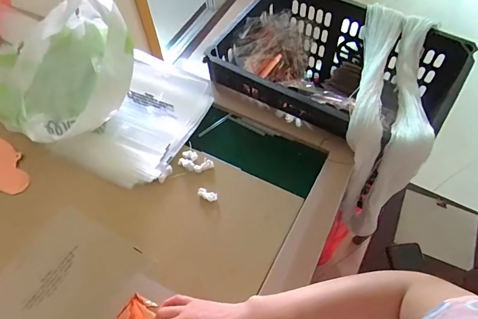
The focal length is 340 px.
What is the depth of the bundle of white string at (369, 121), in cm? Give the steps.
Edge pixels: (403, 14), (368, 237)
Real span ≈ 46.8 cm
Span in the image = sqrt((403 - 368)^2 + (237 - 14)^2) = 226 px
Depth = focal length * real span / span in the image = 340 * 46.8 / 226 = 70.4 cm
